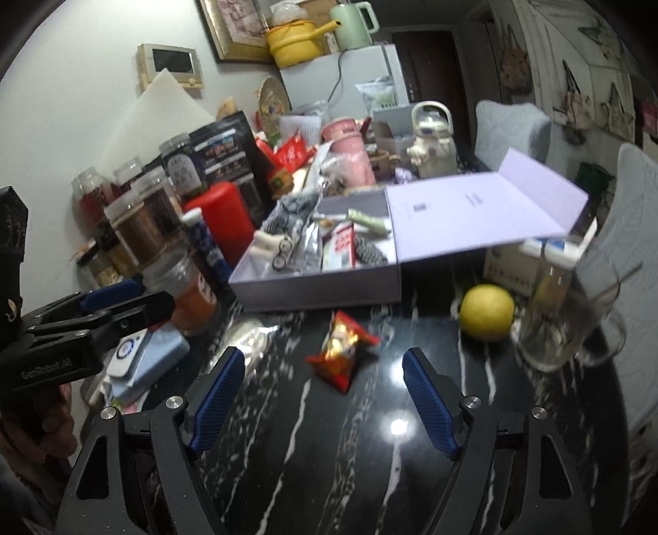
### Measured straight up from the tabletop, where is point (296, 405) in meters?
0.000 metres.

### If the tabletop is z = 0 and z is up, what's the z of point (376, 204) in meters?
0.033 metres.

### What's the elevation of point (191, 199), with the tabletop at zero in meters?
0.158 metres.

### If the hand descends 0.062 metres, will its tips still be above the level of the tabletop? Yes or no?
Yes.

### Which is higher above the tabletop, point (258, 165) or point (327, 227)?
Point (258, 165).

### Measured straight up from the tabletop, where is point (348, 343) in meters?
0.033 metres.

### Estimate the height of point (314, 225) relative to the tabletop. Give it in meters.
0.054 metres.

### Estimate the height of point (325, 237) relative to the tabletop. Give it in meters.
0.028 metres.

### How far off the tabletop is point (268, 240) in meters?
0.066 metres.

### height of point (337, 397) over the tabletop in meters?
0.000 metres.

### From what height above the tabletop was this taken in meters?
0.229 metres.

